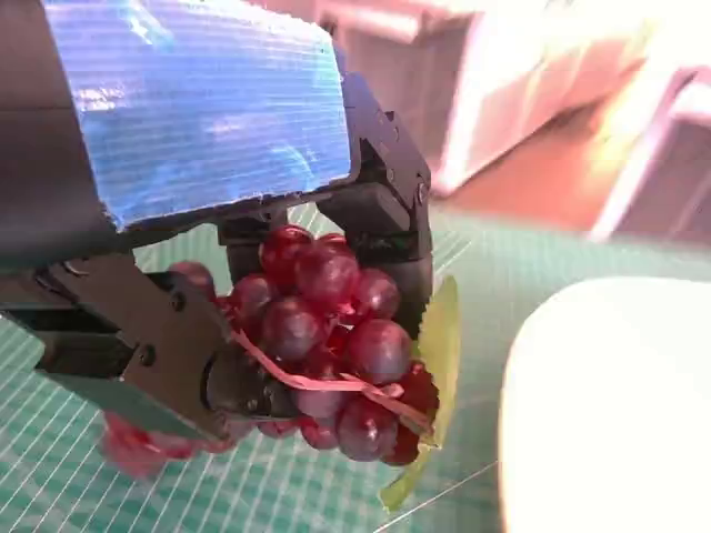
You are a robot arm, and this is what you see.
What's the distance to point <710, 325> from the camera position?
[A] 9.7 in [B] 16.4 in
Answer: A
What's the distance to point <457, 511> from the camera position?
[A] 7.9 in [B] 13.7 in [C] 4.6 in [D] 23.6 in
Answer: A
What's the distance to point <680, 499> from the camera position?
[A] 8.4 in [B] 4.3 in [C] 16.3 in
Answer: A
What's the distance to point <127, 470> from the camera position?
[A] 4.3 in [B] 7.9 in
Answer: B
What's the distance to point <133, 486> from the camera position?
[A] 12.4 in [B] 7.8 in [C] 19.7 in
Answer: B
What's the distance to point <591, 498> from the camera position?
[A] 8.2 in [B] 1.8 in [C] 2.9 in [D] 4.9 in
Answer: A
